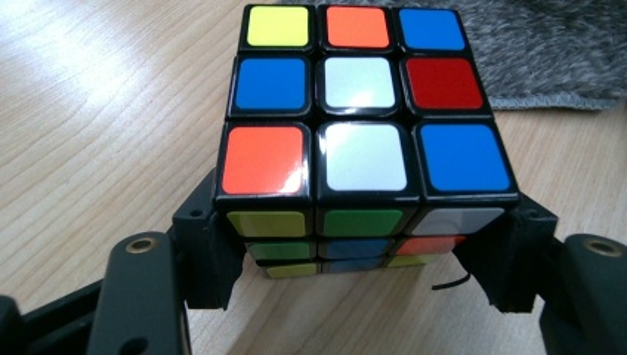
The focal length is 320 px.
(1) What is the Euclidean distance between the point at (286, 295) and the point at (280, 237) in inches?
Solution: 1.7 inches
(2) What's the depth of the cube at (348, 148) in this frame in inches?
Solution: 2.4 inches
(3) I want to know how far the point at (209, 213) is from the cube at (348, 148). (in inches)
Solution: 1.3 inches
